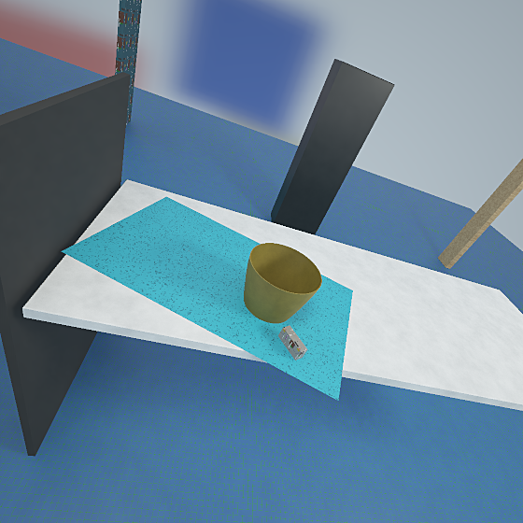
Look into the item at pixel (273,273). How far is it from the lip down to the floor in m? Approx. 0.12m.
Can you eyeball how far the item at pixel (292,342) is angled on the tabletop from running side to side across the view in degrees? Approx. 57 deg.
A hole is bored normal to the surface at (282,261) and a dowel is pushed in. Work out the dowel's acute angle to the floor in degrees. Approx. 10 deg.
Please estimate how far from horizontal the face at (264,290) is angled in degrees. Approx. 82 deg.
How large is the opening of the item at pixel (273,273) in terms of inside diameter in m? Approx. 0.18m.
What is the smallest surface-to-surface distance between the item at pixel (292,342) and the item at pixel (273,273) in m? Approx. 0.02m.
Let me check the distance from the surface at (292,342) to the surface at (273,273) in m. Approx. 0.22m.
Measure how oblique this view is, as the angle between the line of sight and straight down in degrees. Approx. 56 deg.
